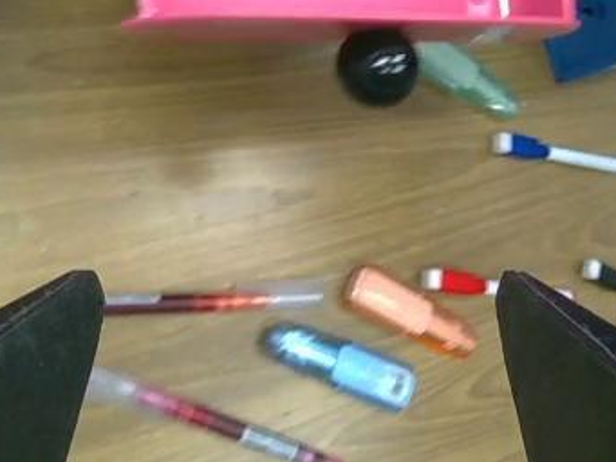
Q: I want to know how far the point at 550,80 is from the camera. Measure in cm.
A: around 45.8 cm
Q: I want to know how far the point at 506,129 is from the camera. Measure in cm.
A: around 43.9 cm
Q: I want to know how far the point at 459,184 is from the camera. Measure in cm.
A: around 42.0 cm
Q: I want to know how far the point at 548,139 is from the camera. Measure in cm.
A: around 45.3 cm
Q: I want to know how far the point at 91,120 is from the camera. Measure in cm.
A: around 33.5 cm
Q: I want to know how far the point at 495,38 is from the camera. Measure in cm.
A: around 29.1 cm
